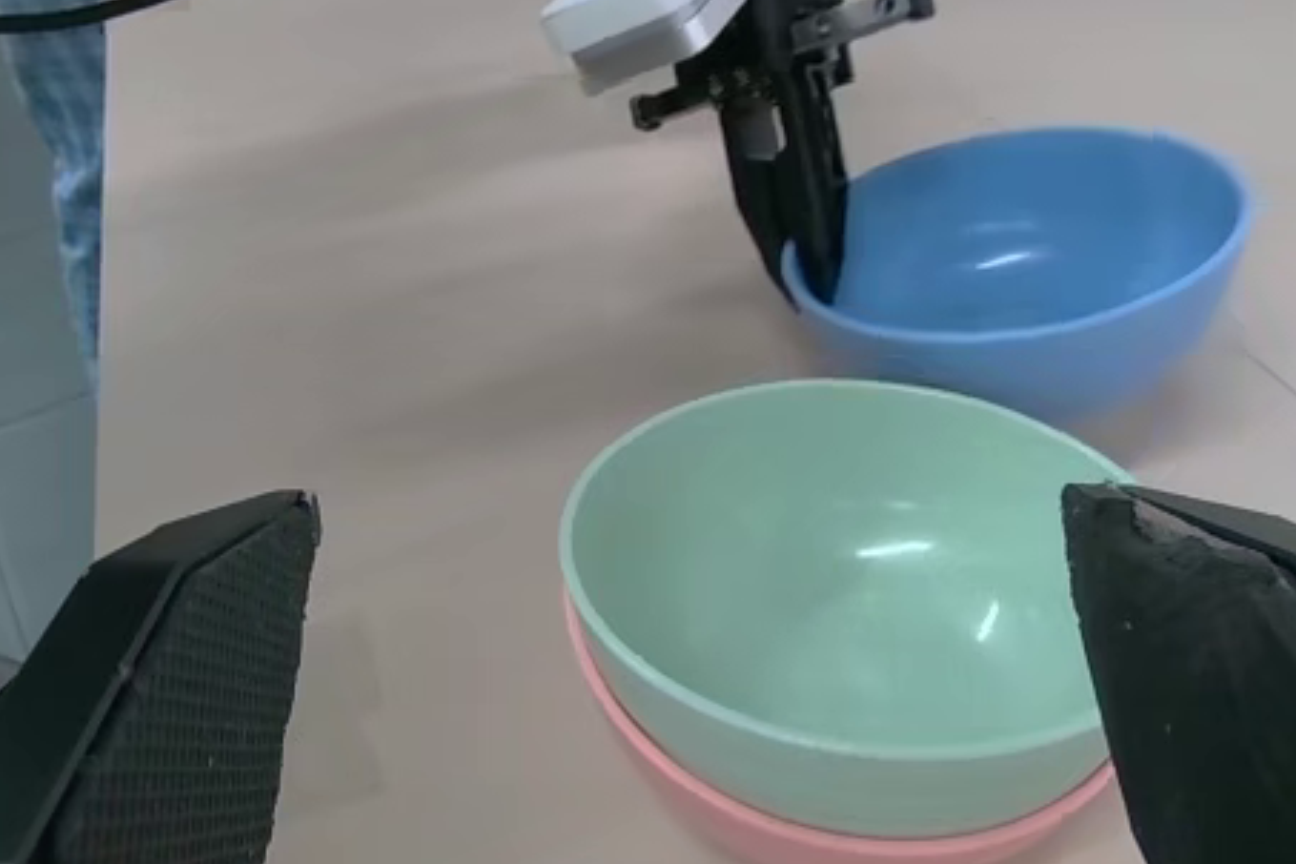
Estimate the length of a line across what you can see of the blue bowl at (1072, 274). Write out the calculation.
True size ≈ 12.7 cm
Opposite edges: (785, 274), (1231, 274)
Apparent size = 1231 − 785 = 446 px
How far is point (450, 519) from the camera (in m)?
0.350
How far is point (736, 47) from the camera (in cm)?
33.8
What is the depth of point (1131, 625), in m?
0.087
